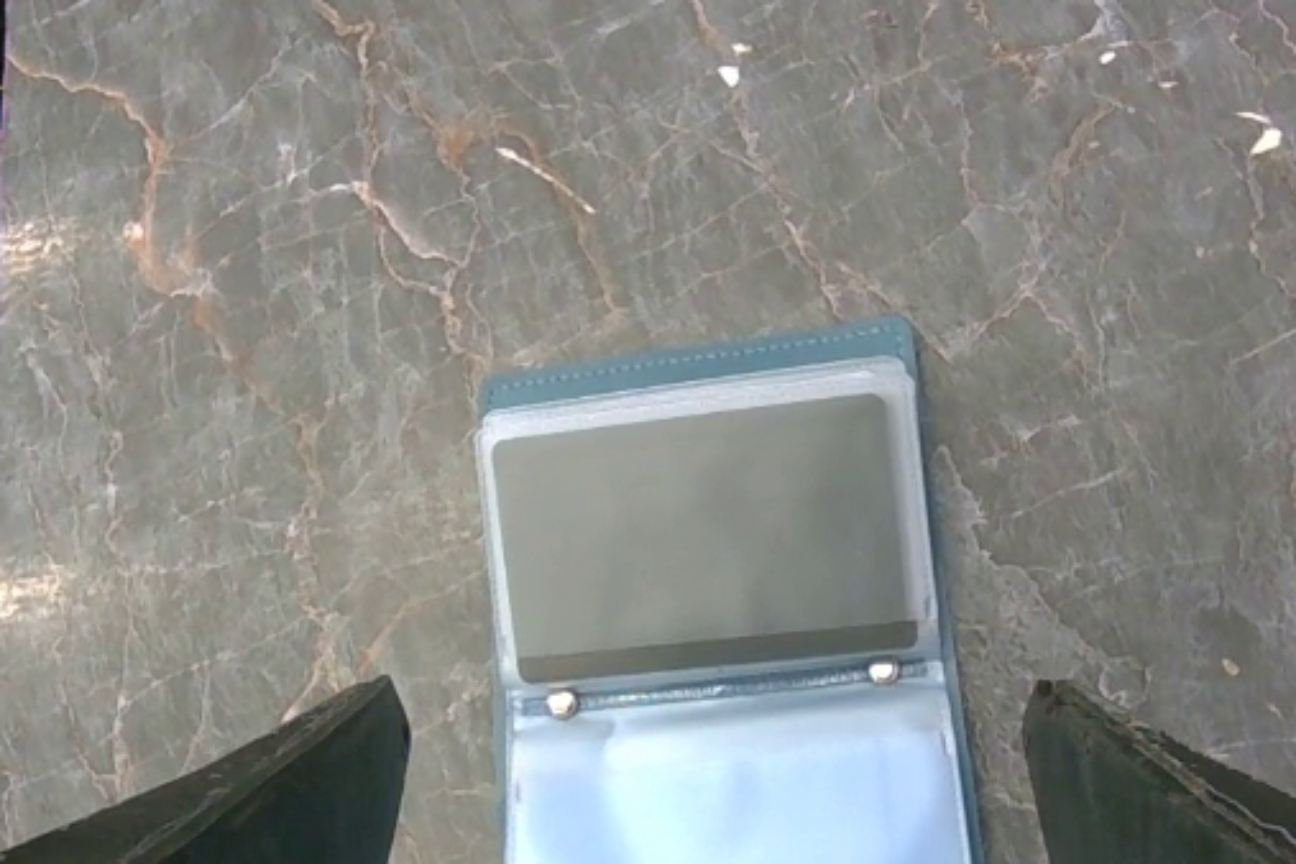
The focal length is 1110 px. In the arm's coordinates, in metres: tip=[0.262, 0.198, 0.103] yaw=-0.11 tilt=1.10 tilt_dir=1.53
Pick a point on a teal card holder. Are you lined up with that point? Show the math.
Teal card holder: at (740, 780)
Spot straight below the gripper: (768, 742)
Offset right in the image ~ -0.006 m
Offset up in the image ~ -0.008 m
Image right, in the arm's axes = (cos(yaw), sin(yaw)) = (cos(-0.11), sin(-0.11)) = (0.994, -0.110)
Image up, in the arm's axes = (-sin(yaw), cos(yaw)) = (0.110, 0.994)
Move = offset right * image right + offset up * image up = -0.006 * (0.994, -0.110) + (-0.008) * (0.110, 0.994) = (-0.007, -0.007) m
Goal = tip + move = (0.262, 0.198) + (-0.007, -0.007) = (0.255, 0.191) m
Length of the move = sqrt((-0.007)**2 + (-0.007)**2) = 0.010 m
Lined up (within 0.02 m)? 0.010 < 0.02, so yes
